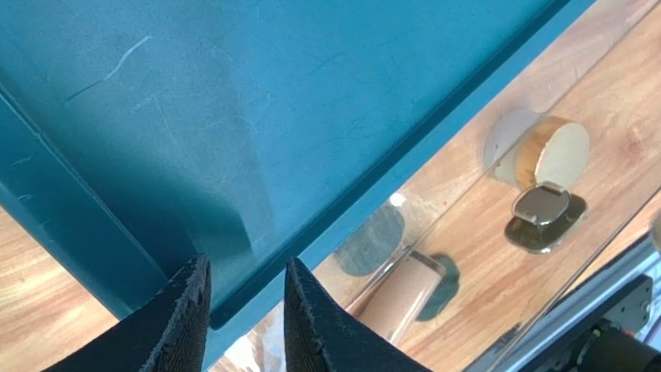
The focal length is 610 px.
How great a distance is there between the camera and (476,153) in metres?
0.46

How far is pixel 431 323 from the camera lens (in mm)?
494

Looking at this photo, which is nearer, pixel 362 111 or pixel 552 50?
pixel 362 111

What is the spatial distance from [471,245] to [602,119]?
0.501 ft

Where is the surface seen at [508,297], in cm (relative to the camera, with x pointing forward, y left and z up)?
(54.9, -15.1, -9.6)

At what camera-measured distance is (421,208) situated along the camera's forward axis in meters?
0.44

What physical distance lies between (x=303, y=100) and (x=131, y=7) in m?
0.05

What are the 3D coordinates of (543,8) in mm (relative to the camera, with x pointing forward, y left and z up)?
(193, -63, 53)

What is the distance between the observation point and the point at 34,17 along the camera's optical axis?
0.10 m

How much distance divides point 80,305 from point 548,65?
0.36 metres

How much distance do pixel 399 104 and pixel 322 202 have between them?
0.03 meters

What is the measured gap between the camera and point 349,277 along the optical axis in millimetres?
419

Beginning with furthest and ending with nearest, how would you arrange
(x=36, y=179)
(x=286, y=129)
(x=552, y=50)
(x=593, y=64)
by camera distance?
(x=593, y=64), (x=552, y=50), (x=286, y=129), (x=36, y=179)

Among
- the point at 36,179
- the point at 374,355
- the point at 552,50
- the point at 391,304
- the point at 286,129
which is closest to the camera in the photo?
the point at 374,355

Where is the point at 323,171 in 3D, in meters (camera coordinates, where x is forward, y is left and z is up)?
(0.161, 0.002, 0.004)

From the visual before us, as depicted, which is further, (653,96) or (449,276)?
(653,96)

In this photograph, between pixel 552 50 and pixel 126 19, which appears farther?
pixel 552 50

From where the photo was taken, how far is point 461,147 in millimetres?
443

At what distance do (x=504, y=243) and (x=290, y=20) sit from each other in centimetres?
41.4

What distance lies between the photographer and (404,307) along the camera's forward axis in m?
0.42

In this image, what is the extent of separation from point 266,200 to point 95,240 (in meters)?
0.04

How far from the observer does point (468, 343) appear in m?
0.54

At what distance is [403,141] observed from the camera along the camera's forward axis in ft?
0.58
